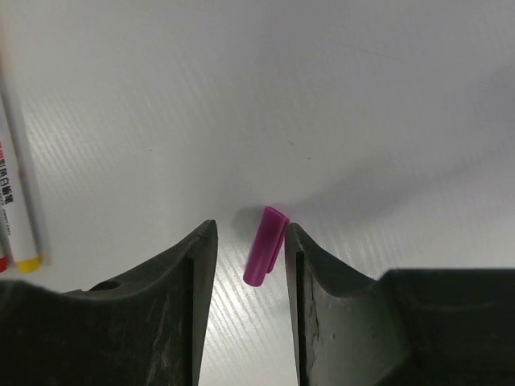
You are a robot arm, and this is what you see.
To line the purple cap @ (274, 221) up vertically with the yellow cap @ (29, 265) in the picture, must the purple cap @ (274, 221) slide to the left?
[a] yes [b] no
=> [a]
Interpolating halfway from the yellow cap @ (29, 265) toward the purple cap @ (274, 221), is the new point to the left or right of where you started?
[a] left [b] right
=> [b]
